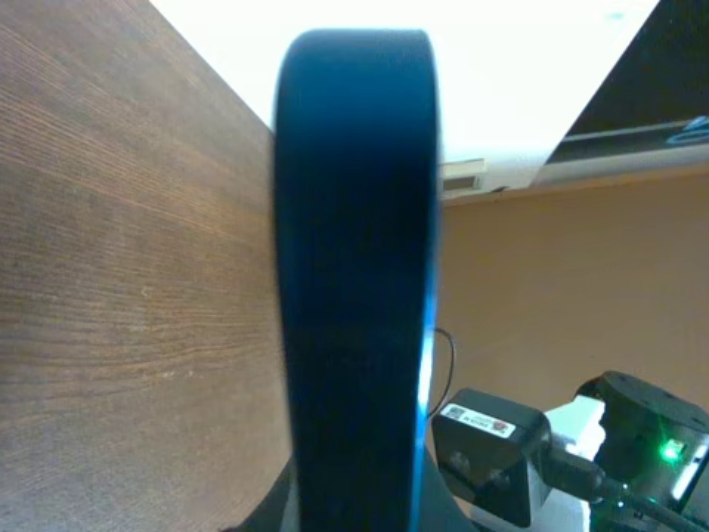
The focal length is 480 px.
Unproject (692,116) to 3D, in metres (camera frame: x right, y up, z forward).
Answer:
(0.524, 0.233, 0.715)

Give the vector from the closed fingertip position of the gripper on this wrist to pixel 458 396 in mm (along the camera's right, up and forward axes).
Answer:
(41, -21, 104)

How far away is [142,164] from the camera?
0.29 m

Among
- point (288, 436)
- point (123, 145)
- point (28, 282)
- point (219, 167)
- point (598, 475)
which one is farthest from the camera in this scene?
point (288, 436)

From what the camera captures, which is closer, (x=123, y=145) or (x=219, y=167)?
(x=123, y=145)

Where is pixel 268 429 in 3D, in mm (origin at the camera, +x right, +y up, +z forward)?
(-78, -148, 439)

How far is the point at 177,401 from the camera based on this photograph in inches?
11.96

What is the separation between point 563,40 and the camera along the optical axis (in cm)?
39.8

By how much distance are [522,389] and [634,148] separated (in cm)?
49.0

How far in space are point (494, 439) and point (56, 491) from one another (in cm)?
18.5

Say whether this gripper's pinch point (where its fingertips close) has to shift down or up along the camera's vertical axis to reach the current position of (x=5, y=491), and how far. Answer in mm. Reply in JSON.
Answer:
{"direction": "down", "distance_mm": 51}

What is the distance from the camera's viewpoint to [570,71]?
1.496 ft

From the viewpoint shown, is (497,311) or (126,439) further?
(497,311)

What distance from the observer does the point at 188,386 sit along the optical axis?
0.32 meters

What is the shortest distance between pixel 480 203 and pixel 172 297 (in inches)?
28.26

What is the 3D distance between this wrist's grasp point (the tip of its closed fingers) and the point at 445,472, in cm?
12.1

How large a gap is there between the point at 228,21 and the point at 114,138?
0.14 metres

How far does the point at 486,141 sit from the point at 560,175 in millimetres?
339

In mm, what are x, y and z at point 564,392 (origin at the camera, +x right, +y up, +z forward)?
(385, -231, 858)

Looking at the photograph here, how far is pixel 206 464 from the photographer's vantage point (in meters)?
0.33

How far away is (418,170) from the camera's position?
43 mm

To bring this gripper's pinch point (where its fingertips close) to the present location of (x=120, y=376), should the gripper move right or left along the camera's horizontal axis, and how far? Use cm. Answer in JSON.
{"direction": "left", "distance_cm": 12.5}

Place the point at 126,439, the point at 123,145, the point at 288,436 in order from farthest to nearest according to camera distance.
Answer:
the point at 288,436
the point at 123,145
the point at 126,439

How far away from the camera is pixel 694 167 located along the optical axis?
0.86 metres

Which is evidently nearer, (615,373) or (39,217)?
(39,217)

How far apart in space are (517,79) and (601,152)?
20.28 inches

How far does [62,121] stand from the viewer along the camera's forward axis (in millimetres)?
234
